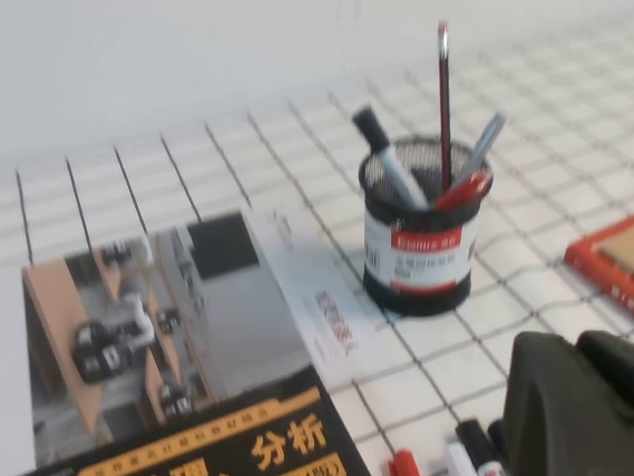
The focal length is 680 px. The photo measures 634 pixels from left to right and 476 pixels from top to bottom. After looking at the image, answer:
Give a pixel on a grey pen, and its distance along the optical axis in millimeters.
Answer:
(484, 148), 458 millimeters

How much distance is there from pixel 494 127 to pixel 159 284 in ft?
0.95

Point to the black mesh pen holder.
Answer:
(417,244)

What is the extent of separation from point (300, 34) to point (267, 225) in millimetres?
242

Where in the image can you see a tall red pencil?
(444, 98)

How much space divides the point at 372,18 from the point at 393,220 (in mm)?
371

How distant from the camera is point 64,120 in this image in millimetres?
694

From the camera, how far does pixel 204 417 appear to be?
1.349 feet

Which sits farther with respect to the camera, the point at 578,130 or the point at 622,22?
the point at 622,22

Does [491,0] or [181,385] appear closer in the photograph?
[181,385]

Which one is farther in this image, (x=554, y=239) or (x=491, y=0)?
(x=491, y=0)

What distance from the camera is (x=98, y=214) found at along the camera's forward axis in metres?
0.64

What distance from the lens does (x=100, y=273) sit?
1.884ft

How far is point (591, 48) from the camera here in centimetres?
85.2

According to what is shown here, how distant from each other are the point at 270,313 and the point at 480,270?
0.569ft

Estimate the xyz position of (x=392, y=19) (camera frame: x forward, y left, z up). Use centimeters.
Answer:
(76.4, -8.5, 24.5)

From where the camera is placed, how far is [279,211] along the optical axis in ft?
2.07

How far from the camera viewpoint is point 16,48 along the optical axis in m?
0.63

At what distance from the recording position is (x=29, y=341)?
517 mm

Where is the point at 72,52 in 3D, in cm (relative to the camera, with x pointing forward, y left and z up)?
(65.3, 23.4, 17.7)

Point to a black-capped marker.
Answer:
(383,148)
